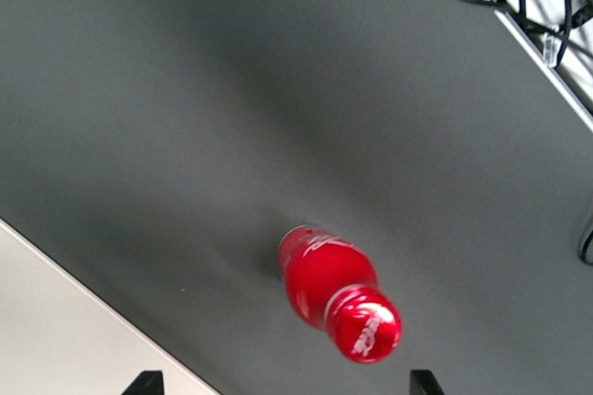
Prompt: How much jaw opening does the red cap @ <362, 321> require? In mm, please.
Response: 31

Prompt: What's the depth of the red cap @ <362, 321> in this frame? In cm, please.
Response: 15.7

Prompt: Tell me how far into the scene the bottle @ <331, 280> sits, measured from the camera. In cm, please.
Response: 19.8

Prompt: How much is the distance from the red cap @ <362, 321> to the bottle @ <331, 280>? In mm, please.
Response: 43

